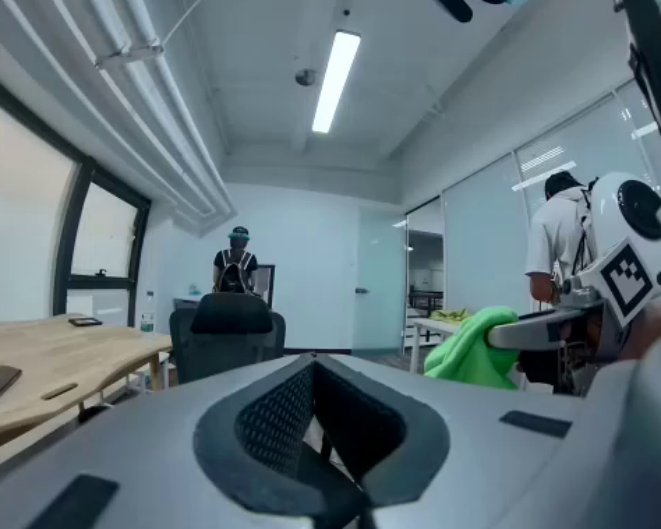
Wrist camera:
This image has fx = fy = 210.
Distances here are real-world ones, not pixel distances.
Query: What's the spatial distance between the spot at (442,109) and the spot at (239,186)?
Result: About 10.9 feet
Query: If I'm looking through this camera, how far away is the spot at (318,296)?
Result: About 10.6 feet
Query: Tell me how far into the scene the spot at (228,113) sits, measured from the camera.
Result: About 7.9 feet
Query: Tell me which of the spot at (448,243) and the spot at (361,137) is more distant from the lens.
Result: The spot at (361,137)
Query: Of the spot at (442,109) and the spot at (239,186), which has the smaller depth?
Result: The spot at (442,109)
Query: What's the distance from my viewpoint to the spot at (405,73)?
Result: About 6.2 feet
Query: How far would I have to move to get from the spot at (405,73) to the spot at (228,113) in a straight line?
Result: About 8.0 feet
